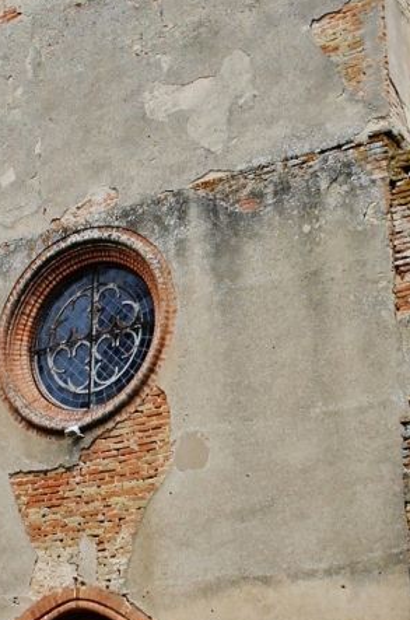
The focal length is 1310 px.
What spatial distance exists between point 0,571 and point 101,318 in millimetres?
2102

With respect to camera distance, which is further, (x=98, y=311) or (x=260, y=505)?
(x=98, y=311)

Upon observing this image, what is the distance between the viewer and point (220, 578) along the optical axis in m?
8.66

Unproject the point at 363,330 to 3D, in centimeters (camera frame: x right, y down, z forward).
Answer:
(105, 14, 872)

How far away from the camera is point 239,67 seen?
10.1 metres

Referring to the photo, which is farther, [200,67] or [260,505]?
[200,67]

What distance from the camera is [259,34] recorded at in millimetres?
10175

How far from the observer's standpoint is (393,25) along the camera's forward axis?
978 cm

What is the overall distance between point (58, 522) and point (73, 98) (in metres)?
3.63

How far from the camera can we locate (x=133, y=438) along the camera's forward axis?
31.2 ft

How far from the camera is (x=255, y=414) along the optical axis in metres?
8.95

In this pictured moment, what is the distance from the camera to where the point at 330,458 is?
8.51m

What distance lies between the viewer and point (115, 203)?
34.1 ft

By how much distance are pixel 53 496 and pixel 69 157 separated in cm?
287

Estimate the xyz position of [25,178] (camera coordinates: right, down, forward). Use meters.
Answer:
(-1.50, -1.10, 11.11)

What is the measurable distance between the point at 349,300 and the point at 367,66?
1.82 m

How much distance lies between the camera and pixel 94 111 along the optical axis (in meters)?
10.9

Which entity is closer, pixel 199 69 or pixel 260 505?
pixel 260 505

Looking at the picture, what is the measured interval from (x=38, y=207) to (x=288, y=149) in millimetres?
2411

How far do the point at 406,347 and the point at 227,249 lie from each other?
170 cm

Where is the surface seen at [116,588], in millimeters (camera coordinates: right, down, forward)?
(-617, 1947, 9113)
